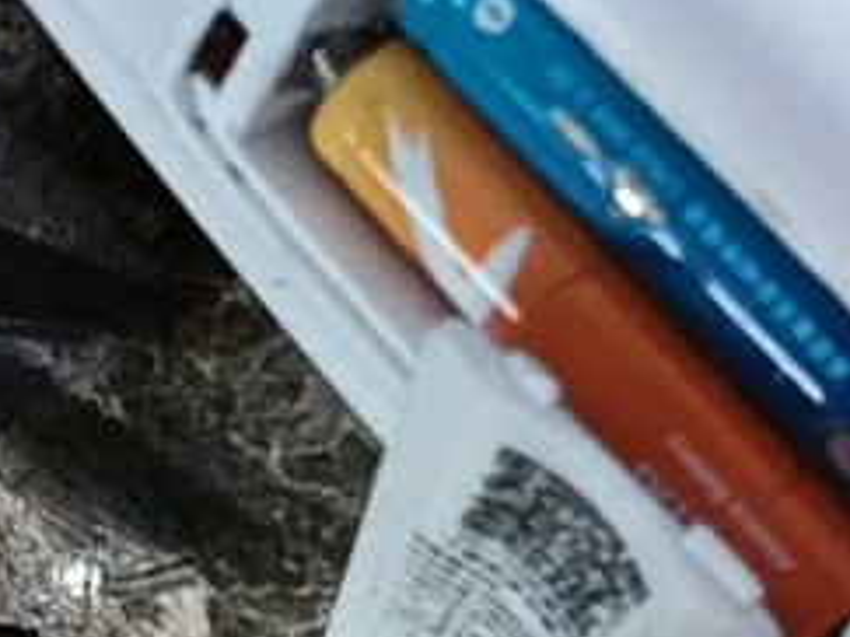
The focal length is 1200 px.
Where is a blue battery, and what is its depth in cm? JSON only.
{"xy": [648, 194], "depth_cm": 6.2}
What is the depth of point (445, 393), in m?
0.066
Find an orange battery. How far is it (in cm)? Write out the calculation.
Pixel: (400, 138)
Edges: (343, 80), (847, 615)
Size in pixels = √((847 − 343)² + (615 − 80)²) = 735 px
True size ≈ 4.1 cm
Depth = focal length × true size / size in pixels = 1200 × 4.1 / 735 = 6.7 cm
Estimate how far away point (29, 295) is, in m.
0.093
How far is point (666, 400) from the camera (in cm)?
6.3
